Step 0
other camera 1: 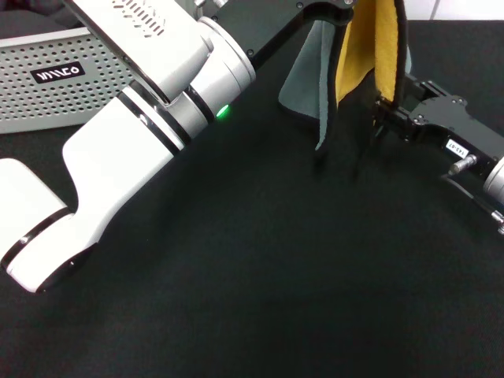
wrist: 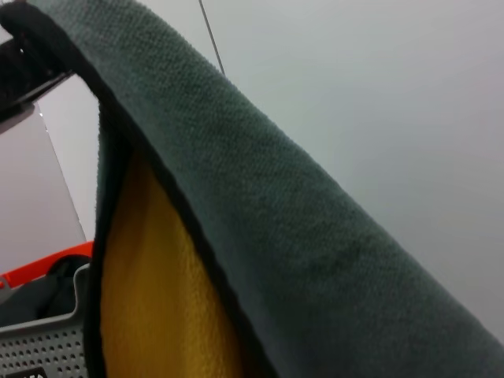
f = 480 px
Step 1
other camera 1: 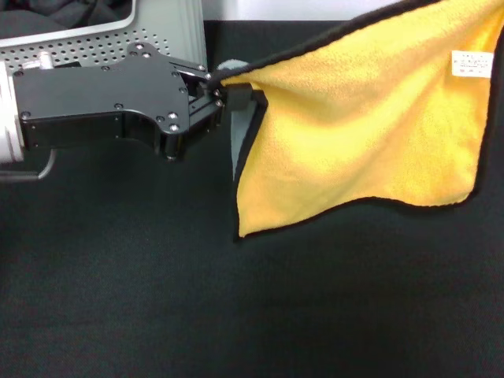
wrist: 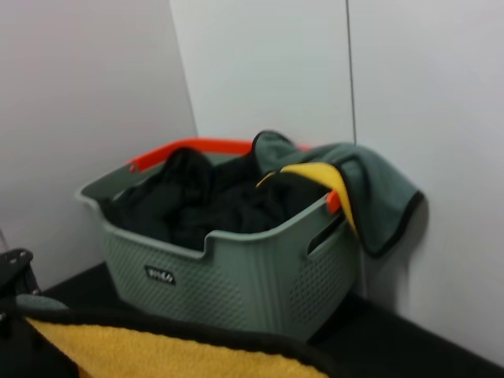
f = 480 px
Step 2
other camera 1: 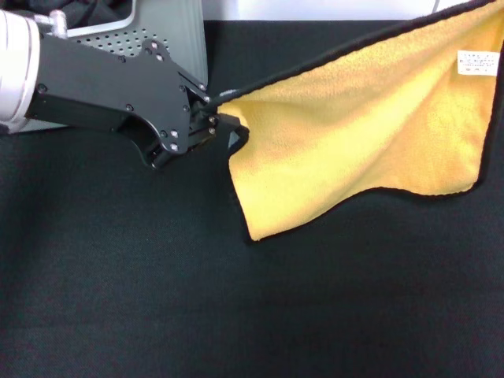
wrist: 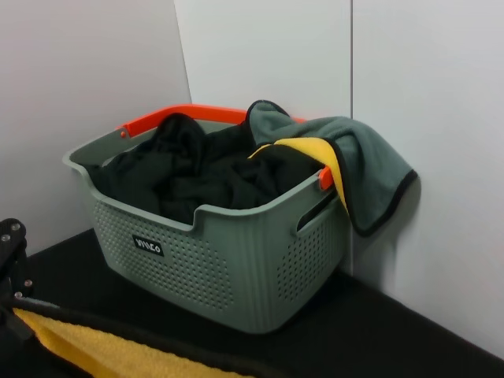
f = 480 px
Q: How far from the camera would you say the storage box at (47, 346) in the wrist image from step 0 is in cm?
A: It's 43.5 centimetres away.
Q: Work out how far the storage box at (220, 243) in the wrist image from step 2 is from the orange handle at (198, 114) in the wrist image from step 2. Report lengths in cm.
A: I get 38.0 centimetres.
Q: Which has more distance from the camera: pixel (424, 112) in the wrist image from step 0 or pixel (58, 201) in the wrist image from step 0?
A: pixel (58, 201) in the wrist image from step 0
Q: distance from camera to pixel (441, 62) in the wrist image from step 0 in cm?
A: The camera is 43.3 centimetres from pixel (441, 62) in the wrist image from step 0.
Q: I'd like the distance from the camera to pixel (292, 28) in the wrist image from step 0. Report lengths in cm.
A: Depth: 51.5 centimetres.
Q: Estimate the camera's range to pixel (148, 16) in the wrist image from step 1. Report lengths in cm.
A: I'd say 87.2 centimetres.
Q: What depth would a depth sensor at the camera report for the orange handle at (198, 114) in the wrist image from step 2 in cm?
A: Estimated at 86.5 centimetres.
